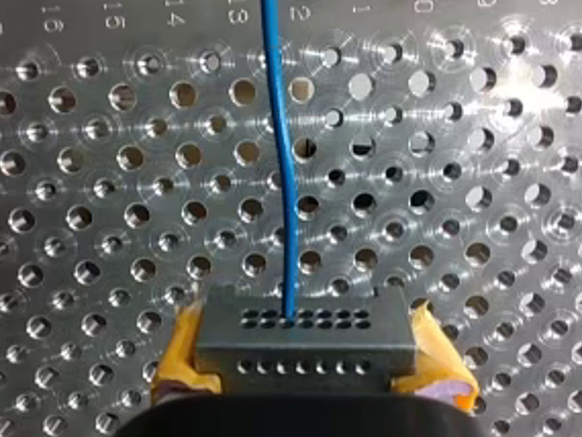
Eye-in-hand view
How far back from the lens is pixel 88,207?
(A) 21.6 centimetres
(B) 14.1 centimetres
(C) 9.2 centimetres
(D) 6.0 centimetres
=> (A)
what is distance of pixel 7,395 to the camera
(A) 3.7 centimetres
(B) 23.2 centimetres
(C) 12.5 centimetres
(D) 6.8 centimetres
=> (B)
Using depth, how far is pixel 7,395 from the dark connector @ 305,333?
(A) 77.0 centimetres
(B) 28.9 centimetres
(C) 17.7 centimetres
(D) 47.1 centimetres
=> (C)
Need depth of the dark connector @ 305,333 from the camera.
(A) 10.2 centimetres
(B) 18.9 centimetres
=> (A)
